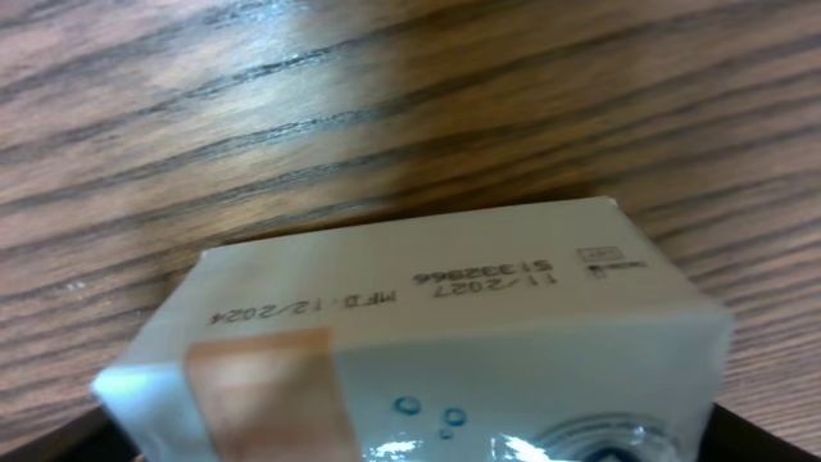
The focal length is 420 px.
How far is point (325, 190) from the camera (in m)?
0.077
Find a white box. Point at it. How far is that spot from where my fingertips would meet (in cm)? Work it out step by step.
Where the fingertips would meet: pixel (405, 382), depth ≈ 9.5 cm
White box: pixel (494, 334), depth ≈ 4.8 cm
Ahead = object depth - fingertip depth = 4.8 - 9.5 = -4.7 cm
Right of the fingertips ≈ 1.0 cm
Down from the fingertips ≈ -2.3 cm
Distance = √(ahead² + right² + down²) = √((-4.7)² + 1.0² + (-2.3)²) = 5.3 cm
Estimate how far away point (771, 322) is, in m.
0.092
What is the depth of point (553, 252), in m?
0.061
